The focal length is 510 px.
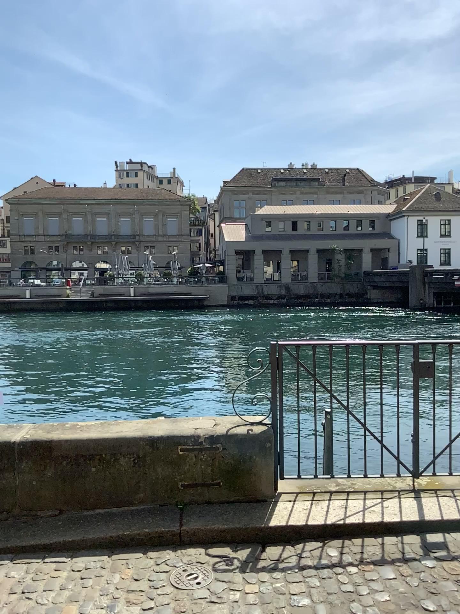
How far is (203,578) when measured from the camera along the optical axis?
2635mm

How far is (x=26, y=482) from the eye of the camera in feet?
11.0

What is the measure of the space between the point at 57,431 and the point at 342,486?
200 centimetres

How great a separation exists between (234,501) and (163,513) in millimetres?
481

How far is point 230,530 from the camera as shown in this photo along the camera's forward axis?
3.07 meters

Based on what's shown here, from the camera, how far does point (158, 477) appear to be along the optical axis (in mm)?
3412

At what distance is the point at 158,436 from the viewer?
11.2ft

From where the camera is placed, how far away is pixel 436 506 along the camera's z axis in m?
3.22

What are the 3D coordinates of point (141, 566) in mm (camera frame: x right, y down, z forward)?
(-490, 1424, 2789)

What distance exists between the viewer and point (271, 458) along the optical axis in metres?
3.47

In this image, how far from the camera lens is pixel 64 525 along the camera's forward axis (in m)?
3.20

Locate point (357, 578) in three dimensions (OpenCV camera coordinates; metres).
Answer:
(0.64, 1.39, 2.60)

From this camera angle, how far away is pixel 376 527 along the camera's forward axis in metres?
3.06

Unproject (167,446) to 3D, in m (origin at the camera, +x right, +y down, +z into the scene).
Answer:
(-0.42, 0.94, 3.42)
